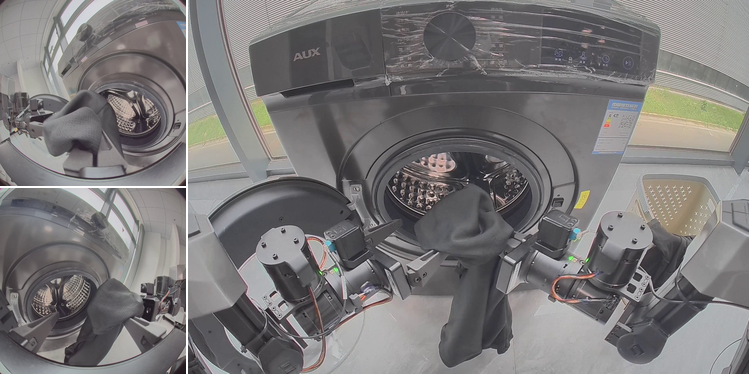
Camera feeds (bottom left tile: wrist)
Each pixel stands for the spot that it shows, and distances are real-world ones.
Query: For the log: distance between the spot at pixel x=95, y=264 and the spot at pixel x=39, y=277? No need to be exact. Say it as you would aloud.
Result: Eighteen centimetres.
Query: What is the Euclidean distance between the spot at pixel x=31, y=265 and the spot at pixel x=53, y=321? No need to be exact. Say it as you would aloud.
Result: Thirteen centimetres.
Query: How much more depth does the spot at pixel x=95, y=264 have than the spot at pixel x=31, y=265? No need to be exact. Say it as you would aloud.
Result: Twelve centimetres.
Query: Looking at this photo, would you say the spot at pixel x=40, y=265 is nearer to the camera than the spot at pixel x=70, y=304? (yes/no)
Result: Yes.
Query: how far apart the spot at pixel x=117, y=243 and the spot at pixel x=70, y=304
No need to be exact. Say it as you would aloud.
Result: Fifty-six centimetres.
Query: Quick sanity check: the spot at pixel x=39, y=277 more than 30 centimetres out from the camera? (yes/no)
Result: No.
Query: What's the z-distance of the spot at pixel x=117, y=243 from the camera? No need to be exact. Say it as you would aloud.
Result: Twenty-five centimetres.
